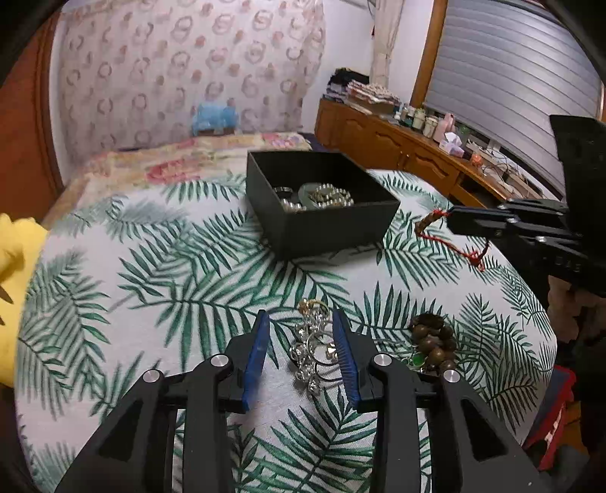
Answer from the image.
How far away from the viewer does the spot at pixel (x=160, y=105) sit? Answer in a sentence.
Measured from the camera, the spot at pixel (x=160, y=105) is 129.8 centimetres away.
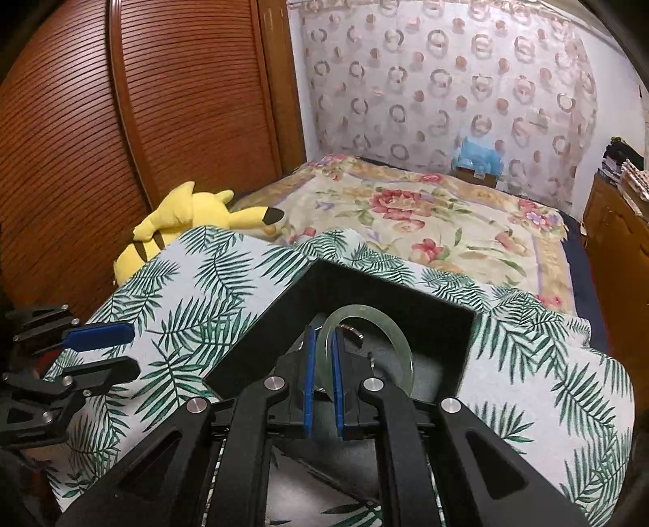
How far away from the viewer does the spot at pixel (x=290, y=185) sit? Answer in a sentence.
Measured from the camera, the spot at pixel (x=290, y=185) is 106.8 centimetres away.
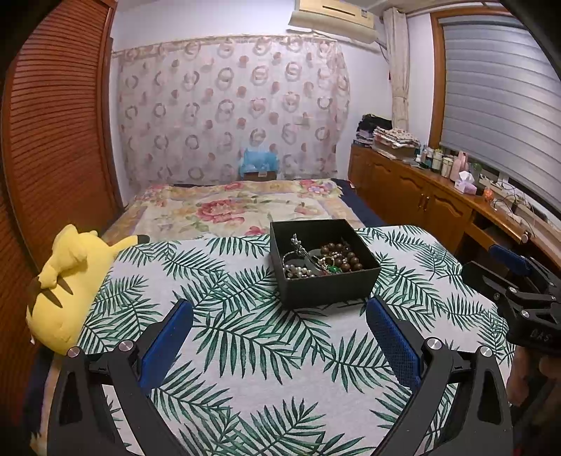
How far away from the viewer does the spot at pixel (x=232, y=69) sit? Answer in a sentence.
Measured from the camera, the spot at pixel (x=232, y=69) is 148.9 centimetres away.
